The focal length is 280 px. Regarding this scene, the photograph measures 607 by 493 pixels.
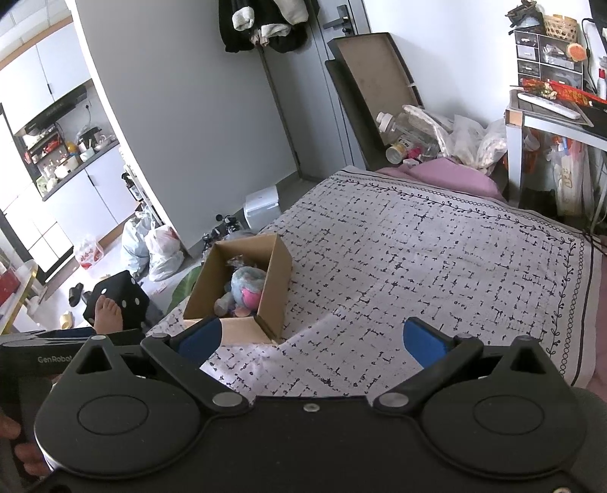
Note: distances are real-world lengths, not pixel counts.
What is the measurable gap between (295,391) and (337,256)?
0.979 ft

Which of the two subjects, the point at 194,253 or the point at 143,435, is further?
the point at 194,253

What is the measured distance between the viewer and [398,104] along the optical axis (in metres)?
0.96

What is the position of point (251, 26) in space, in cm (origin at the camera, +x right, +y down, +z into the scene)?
(-27.3, -102.3, 97.5)

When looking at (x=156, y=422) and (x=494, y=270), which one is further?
(x=494, y=270)

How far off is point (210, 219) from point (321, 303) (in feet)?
4.20

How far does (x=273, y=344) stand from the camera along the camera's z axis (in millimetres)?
479

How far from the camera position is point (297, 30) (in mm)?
1066

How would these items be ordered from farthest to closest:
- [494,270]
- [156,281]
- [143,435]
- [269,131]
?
[269,131] → [156,281] → [494,270] → [143,435]

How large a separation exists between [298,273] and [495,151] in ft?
2.11

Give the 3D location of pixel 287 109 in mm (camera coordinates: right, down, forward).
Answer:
(-151, -878, 1617)

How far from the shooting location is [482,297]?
40.4cm

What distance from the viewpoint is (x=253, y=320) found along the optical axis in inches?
16.45

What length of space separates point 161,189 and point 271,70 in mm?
958

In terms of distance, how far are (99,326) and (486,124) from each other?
4.631 feet

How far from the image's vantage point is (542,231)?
45.0 centimetres

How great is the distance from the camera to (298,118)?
160.3 centimetres

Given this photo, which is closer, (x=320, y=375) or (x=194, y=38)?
(x=320, y=375)

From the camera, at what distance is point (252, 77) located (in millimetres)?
1445

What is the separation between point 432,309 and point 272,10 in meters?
1.32

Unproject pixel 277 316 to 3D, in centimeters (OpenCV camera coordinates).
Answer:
(-5.9, 11.5, 48.5)

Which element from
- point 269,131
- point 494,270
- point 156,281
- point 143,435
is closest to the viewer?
point 143,435

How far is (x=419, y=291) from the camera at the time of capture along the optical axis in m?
0.47
